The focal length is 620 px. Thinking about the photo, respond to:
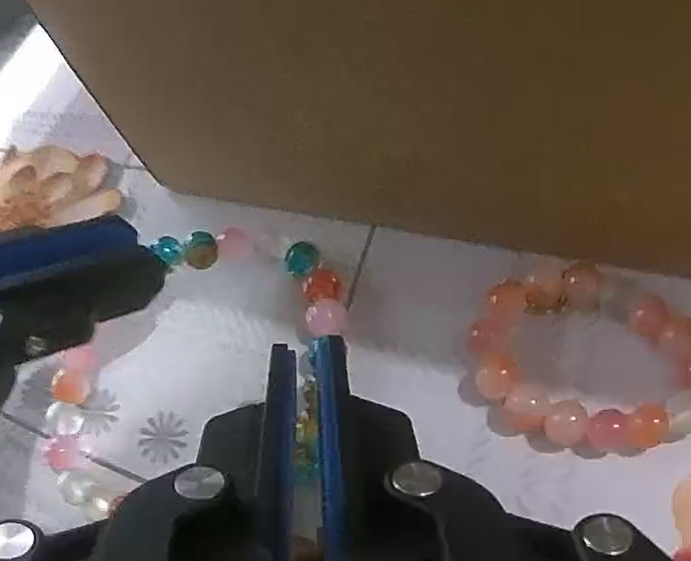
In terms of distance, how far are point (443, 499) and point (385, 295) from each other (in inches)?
3.33

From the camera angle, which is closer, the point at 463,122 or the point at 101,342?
the point at 463,122

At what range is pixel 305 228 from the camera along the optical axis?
7.03 inches

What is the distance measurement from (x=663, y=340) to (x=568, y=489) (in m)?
0.041

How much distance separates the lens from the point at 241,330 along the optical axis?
167 millimetres

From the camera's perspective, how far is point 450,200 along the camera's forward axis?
14.9 centimetres

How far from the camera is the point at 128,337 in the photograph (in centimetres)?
17.5

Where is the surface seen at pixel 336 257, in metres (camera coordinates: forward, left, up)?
(0.171, 0.002, 0.006)

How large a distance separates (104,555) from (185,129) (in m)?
0.120

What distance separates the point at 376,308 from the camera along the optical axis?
0.525 feet

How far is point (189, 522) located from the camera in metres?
0.075

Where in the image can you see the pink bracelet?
[589, 363]

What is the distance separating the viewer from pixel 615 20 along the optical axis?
0.287 feet

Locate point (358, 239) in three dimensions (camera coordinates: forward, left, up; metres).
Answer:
(0.172, -0.003, 0.011)

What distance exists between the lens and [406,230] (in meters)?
0.167

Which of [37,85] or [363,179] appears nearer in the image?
[363,179]

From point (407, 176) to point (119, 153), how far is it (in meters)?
0.125

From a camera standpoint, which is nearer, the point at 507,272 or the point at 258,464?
the point at 258,464
